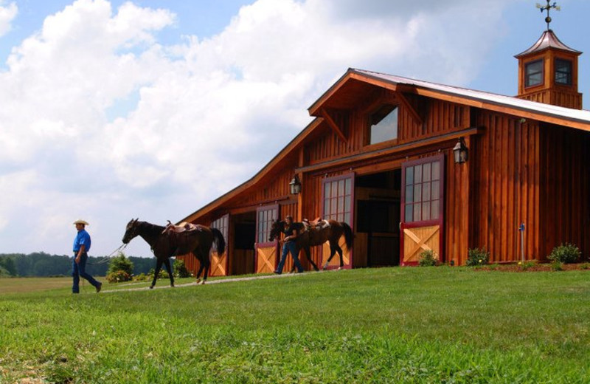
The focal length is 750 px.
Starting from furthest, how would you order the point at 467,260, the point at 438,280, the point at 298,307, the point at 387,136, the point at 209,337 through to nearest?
the point at 387,136
the point at 467,260
the point at 438,280
the point at 298,307
the point at 209,337

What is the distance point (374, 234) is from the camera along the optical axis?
72.2ft

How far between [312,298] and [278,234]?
9.02 metres

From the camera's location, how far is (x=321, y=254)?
22.5m

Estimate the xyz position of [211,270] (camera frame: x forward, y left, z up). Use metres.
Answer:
(30.59, 3.42, -3.21)

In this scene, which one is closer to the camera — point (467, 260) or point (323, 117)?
point (467, 260)

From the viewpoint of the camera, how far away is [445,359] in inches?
234

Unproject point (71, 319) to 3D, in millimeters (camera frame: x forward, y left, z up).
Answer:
(9734, 2908, -1653)

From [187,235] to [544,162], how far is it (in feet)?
27.8

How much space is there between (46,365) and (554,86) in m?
23.6

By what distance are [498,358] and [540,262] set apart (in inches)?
393

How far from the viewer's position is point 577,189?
15969mm

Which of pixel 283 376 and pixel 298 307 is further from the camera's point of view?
pixel 298 307

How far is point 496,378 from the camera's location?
17.9ft

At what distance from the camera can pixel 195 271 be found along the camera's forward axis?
3148 cm

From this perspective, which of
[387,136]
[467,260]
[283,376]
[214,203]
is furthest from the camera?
[214,203]

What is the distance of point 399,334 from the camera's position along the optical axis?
757 centimetres

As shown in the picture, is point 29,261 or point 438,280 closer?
point 438,280

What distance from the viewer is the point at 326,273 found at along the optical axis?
17156 mm

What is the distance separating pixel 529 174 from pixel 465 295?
5.65 meters

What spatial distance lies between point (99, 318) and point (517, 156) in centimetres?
991

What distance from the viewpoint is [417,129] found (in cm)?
1894

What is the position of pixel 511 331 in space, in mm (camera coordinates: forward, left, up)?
(7562, -2185, -1411)
